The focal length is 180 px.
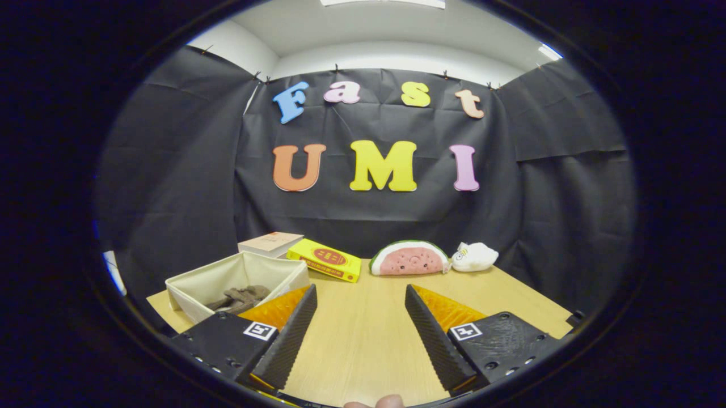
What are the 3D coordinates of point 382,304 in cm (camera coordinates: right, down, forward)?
(3.9, 30.7, 43.2)

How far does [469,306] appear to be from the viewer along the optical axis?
0.361 m

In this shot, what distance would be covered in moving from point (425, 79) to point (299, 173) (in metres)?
1.109

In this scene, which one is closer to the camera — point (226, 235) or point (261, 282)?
point (261, 282)

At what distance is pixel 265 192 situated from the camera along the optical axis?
0.957 metres

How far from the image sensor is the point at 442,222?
0.948 metres

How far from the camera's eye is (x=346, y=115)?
94.0 cm

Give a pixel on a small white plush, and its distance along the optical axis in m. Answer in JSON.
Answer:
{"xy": [475, 256], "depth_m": 0.594}

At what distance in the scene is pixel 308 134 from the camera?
96.6cm

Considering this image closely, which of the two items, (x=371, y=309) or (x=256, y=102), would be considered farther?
(x=256, y=102)

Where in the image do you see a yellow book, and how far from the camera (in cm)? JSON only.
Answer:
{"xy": [324, 259], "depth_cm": 60.6}

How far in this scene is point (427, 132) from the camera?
93.1cm

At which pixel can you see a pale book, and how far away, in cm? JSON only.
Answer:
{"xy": [271, 243], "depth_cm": 63.1}

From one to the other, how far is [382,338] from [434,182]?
868 mm

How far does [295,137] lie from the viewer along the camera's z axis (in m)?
0.968

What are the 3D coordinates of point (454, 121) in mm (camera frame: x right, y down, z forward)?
(518, -592, 900)

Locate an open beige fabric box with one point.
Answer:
(198, 283)

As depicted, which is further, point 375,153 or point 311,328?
point 375,153

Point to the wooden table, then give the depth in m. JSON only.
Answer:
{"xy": [363, 340], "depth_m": 0.274}

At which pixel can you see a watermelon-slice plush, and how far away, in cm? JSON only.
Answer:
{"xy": [409, 258], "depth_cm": 62.9}

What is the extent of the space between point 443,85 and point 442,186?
83.7 cm

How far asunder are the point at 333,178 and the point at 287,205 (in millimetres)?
321

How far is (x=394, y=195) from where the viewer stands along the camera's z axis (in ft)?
3.135
